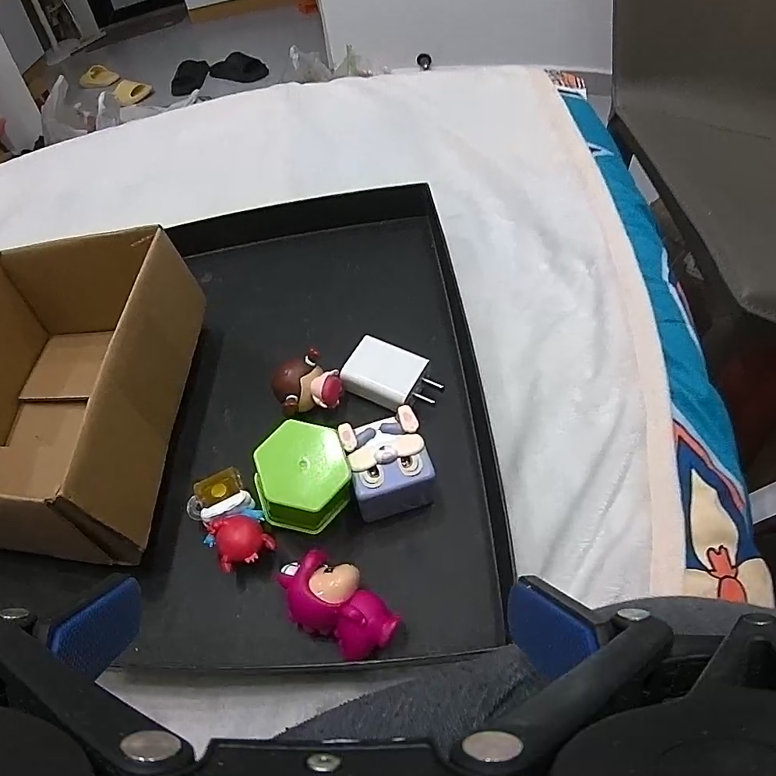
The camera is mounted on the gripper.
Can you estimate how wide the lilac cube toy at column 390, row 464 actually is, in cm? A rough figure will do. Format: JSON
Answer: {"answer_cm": 4}
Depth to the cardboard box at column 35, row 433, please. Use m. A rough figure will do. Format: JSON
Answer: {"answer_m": 0.40}
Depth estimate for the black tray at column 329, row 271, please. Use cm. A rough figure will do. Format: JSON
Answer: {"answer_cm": 43}
